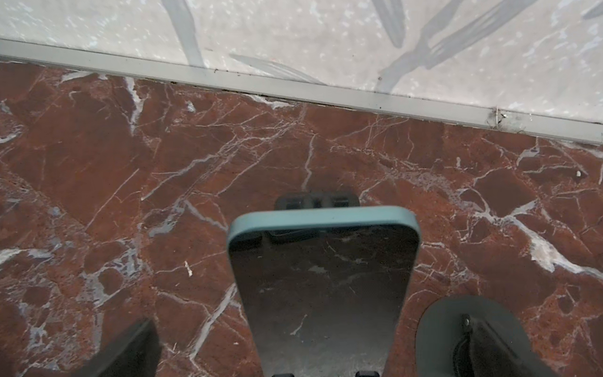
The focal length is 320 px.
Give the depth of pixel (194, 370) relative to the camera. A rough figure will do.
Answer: approximately 9 in
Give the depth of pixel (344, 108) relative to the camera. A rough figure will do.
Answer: approximately 12 in
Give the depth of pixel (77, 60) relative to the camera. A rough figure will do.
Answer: approximately 13 in
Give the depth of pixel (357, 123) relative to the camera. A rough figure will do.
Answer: approximately 12 in
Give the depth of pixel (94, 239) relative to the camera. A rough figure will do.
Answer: approximately 11 in
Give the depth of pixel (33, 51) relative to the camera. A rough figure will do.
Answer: approximately 14 in
